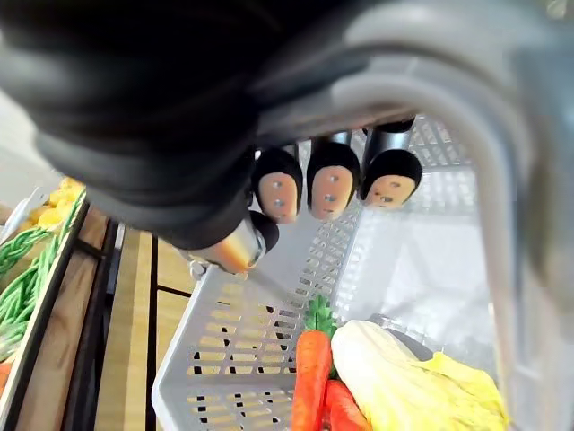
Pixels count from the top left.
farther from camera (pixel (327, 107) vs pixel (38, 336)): pixel (38, 336)
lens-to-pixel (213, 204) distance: 0.071 meters
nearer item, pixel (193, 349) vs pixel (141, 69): pixel (141, 69)
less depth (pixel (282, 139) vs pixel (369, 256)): pixel (282, 139)
